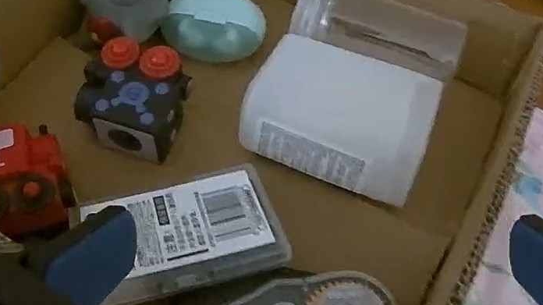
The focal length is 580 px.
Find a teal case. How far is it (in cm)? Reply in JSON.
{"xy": [213, 25], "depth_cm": 31.1}
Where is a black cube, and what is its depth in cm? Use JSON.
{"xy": [130, 100], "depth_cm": 25.2}
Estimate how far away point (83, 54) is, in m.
0.302
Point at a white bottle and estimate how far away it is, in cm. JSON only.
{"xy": [337, 116], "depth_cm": 25.2}
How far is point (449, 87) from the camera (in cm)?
33.9
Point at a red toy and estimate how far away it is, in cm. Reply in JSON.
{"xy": [13, 173], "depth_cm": 21.9}
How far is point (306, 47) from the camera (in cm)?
27.9
